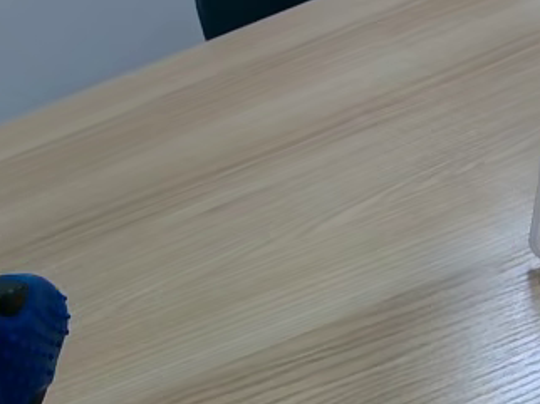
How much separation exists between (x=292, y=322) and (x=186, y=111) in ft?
0.880

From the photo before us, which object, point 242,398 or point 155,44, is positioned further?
point 155,44

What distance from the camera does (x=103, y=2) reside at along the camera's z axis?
895 mm

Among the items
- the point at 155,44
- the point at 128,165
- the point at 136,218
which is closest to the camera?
the point at 136,218

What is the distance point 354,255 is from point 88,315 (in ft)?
0.605

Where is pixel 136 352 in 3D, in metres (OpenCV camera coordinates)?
(-0.084, 0.095, 0.409)

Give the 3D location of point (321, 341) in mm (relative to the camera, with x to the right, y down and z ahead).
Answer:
(30, 82, 380)

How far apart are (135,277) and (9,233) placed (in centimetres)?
14.1

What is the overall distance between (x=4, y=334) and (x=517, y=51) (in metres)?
0.519

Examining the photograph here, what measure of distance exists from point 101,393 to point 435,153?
0.913 ft

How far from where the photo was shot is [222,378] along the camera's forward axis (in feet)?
1.242

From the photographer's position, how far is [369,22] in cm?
62.6

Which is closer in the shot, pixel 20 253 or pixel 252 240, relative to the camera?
pixel 252 240

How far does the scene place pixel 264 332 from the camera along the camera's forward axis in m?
0.395

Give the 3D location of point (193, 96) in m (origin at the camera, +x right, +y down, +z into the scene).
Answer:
(-0.069, -0.095, 0.614)

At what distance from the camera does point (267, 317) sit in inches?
15.87

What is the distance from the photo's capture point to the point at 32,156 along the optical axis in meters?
0.611

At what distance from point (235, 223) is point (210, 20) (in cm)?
30.1

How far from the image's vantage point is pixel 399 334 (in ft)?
1.209

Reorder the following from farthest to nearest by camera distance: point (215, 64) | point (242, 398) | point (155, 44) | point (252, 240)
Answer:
point (155, 44), point (215, 64), point (252, 240), point (242, 398)

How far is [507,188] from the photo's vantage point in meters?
0.429

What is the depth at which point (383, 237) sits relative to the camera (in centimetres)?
42.7
